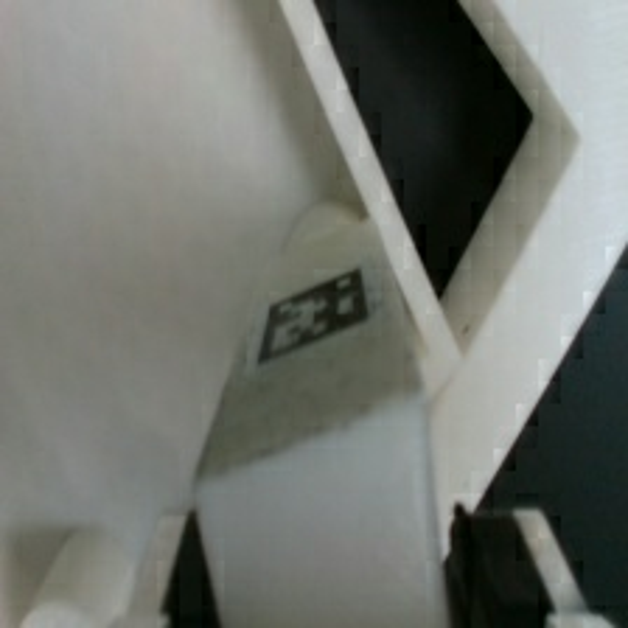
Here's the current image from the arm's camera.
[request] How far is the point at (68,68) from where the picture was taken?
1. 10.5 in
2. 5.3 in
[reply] 2.
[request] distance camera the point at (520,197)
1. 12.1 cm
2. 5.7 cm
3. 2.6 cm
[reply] 1.
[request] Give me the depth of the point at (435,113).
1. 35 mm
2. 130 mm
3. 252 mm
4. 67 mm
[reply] 2.
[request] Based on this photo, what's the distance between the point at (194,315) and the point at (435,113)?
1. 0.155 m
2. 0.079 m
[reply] 2.
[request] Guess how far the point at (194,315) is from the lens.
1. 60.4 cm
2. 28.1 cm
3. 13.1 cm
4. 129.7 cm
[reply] 3.
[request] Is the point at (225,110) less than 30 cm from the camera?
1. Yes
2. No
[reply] 1.
